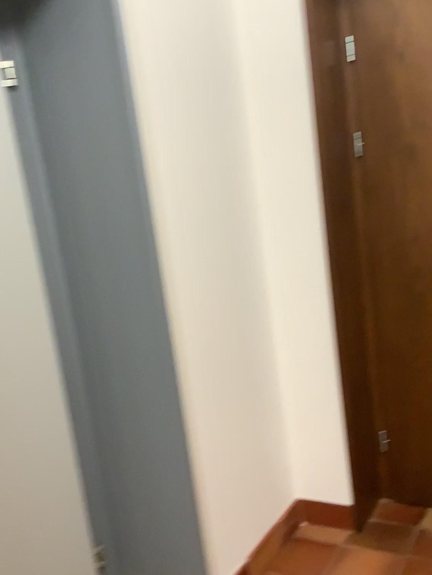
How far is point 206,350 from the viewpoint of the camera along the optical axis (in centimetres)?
214

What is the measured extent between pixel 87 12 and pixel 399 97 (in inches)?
46.9

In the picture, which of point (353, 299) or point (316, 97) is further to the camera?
point (353, 299)

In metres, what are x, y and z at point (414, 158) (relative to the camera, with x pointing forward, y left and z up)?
(2.46, -0.74, 0.48)

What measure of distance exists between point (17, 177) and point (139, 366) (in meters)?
0.70

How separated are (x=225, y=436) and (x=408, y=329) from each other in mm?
907

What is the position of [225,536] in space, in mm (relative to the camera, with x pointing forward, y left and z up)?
(2240, -32, -864)

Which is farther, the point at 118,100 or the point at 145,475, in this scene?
the point at 145,475

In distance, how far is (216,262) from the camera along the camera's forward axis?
7.22 feet

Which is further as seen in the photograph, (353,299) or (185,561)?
(353,299)

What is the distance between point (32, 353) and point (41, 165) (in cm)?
60

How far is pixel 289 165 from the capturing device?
96.3 inches

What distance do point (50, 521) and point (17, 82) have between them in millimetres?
1369

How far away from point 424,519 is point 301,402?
26.5 inches

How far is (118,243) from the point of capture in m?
2.02

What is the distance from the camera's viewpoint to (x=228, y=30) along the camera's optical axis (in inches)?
91.3

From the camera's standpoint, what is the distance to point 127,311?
2060 mm

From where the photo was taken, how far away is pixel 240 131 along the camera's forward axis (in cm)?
236

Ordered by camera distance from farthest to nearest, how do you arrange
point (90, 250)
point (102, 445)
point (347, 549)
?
point (347, 549), point (102, 445), point (90, 250)

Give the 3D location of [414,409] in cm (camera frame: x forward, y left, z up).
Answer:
(269, -81, -50)

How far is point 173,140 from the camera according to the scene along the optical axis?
2.00 metres

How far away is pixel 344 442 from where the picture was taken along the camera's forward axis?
2.61 meters

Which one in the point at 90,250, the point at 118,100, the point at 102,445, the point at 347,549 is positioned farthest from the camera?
the point at 347,549
